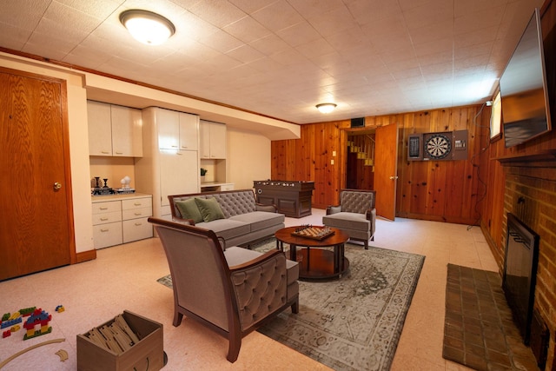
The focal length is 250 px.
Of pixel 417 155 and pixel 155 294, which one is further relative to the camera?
pixel 417 155

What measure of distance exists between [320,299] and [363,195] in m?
2.58

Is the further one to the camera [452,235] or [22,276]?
[452,235]

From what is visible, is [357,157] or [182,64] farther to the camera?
[357,157]

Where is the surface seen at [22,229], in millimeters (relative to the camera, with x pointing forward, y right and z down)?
(2957, -2977, 516)

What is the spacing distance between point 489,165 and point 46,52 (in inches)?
280

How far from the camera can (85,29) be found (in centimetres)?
238

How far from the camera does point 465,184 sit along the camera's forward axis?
5469mm

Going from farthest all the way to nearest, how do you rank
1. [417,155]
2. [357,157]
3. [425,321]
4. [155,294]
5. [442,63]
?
[357,157]
[417,155]
[442,63]
[155,294]
[425,321]

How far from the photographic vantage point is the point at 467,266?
10.7 feet

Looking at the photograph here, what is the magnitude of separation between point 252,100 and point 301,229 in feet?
9.57

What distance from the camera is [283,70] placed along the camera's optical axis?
11.2 ft

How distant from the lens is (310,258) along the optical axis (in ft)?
11.1

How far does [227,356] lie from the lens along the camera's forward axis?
171 cm

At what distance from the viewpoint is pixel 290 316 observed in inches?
85.6

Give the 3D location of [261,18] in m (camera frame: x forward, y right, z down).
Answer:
(2.20, -0.15, -1.44)

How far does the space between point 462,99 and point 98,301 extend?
6.38m

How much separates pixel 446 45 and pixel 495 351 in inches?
111

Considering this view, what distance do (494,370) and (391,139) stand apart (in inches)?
193

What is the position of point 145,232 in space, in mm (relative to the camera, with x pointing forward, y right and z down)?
(4488, -2340, 828)

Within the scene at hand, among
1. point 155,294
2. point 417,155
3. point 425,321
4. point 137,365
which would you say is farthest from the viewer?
point 417,155

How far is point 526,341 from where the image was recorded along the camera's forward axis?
1818mm

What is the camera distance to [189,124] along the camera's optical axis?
5.03 metres
